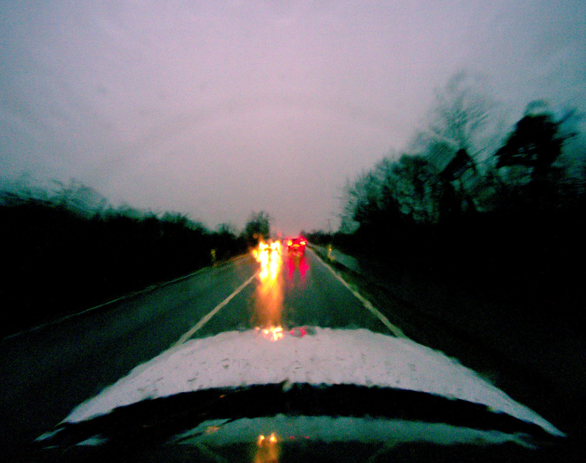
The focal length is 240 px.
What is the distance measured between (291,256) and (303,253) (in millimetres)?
1040

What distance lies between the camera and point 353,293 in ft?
22.0

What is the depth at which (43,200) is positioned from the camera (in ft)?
66.8

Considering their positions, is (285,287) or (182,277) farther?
(182,277)

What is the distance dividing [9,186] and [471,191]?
3422cm

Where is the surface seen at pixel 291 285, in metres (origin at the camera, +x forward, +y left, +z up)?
(7.61, 0.03, -1.71)

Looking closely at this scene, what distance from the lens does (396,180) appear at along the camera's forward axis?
23.6 m

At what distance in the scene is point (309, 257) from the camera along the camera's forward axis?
20796mm

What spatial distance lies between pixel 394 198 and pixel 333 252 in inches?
398

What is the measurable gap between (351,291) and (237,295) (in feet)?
10.6

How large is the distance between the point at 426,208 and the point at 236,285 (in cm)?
2047

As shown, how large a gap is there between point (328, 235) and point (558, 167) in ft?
110

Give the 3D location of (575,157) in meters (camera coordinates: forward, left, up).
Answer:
(25.70, -30.18, 7.69)

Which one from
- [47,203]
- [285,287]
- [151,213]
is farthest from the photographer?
[151,213]

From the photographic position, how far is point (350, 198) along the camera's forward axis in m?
43.7

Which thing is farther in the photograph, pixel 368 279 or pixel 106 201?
pixel 106 201

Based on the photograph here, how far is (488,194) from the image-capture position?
14.8m

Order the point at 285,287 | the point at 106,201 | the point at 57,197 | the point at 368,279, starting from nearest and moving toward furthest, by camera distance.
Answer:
the point at 285,287, the point at 368,279, the point at 57,197, the point at 106,201

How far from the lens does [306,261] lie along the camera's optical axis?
822 inches

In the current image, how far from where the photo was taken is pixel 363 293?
687cm

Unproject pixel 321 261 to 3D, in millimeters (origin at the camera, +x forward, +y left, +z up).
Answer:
(15465, -1893, -1954)

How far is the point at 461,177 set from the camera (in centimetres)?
1777

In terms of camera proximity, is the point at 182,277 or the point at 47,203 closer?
the point at 182,277
